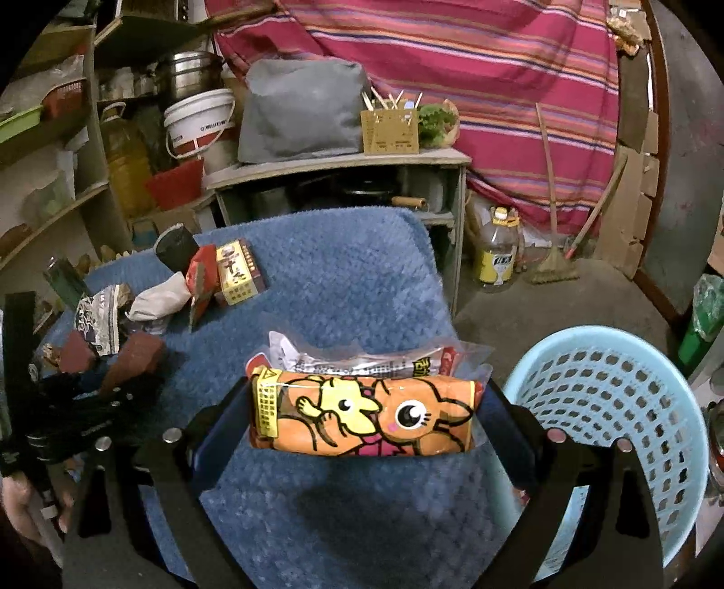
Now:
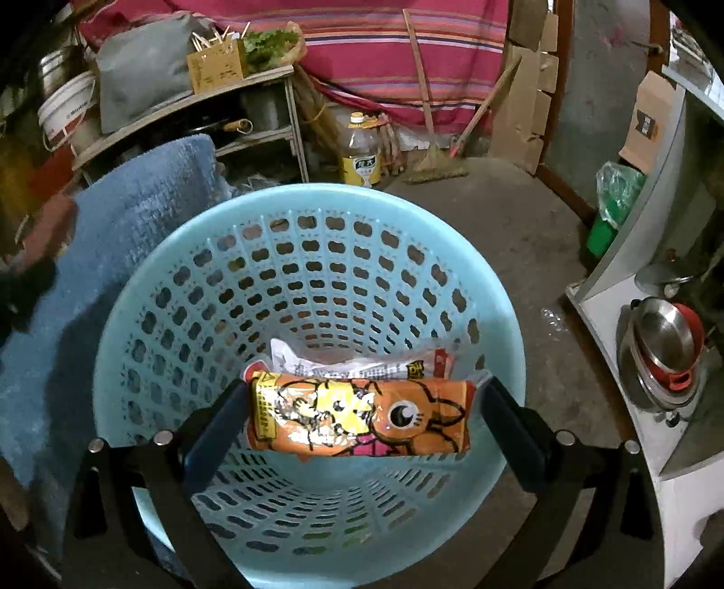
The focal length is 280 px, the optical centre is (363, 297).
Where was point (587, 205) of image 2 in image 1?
[675, 311]
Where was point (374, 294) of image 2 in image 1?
[607, 410]
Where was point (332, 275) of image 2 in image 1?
[586, 395]
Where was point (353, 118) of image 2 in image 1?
[497, 213]
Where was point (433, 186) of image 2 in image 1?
[552, 288]
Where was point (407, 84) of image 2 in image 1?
[536, 181]
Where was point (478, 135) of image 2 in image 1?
[588, 237]
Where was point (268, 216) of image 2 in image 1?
[581, 349]
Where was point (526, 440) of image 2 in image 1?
on the gripper
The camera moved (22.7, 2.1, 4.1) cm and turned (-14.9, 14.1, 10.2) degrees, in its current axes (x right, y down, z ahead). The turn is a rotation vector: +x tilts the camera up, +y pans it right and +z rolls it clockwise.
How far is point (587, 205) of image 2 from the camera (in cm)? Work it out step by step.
In image 1: (675, 311)
Lens distortion: too large to triangulate
Depth by eye ≈ 93.5 cm
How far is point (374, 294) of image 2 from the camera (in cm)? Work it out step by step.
In image 1: (607, 410)
Lens distortion: too large to triangulate
Depth by eye ≈ 25.5 cm
